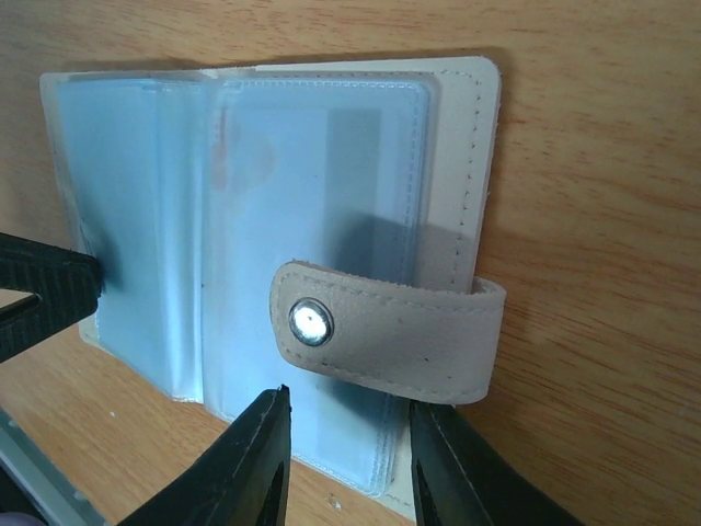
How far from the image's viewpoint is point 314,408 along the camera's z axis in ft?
0.352

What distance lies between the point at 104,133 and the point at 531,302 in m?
0.127

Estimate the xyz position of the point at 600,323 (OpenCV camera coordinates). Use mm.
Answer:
(46, 12, 77)

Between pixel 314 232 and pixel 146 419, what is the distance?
0.401ft

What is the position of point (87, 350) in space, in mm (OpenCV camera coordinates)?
(-113, 39, 186)

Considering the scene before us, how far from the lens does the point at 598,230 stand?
75 millimetres

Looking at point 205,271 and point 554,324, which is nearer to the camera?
point 554,324

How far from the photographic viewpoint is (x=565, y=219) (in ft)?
0.253

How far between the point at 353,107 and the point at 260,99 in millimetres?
25

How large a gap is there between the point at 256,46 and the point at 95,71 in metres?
0.076

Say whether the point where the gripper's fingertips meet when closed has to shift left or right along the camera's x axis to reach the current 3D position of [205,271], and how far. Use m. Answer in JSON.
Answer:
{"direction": "left", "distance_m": 0.041}

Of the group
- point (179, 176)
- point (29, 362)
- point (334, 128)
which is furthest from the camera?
point (29, 362)

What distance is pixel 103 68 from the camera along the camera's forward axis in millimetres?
145

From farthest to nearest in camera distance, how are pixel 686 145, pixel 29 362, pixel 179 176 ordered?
pixel 29 362 > pixel 179 176 > pixel 686 145

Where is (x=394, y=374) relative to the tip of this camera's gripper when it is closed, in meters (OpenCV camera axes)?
(0.008, -0.013, -0.016)

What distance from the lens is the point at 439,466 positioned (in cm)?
7.3

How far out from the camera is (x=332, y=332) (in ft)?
0.269

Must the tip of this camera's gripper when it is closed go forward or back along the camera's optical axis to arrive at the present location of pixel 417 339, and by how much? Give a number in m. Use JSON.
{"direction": "back", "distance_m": 0.019}

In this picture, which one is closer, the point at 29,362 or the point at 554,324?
the point at 554,324

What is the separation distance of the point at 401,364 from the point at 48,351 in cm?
20.4

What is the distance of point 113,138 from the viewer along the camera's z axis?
0.418 feet

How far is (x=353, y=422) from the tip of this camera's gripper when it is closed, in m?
0.008

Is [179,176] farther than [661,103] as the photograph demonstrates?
Yes

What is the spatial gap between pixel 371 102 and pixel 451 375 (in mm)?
55

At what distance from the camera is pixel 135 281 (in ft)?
0.453

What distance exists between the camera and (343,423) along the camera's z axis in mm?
104

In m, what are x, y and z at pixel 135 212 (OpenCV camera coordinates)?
(-0.064, -0.014, 0.129)
